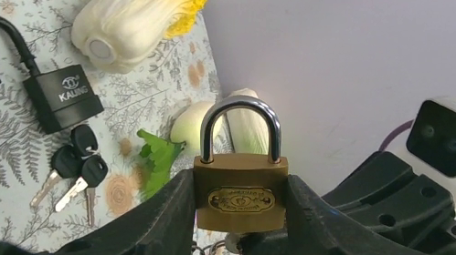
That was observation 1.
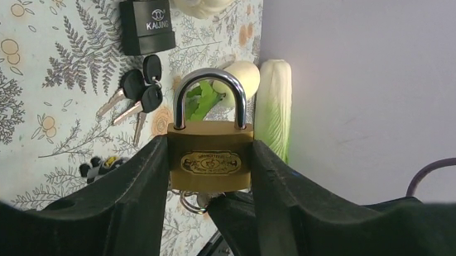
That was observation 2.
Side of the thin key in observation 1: left.
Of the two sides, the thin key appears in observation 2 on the left.
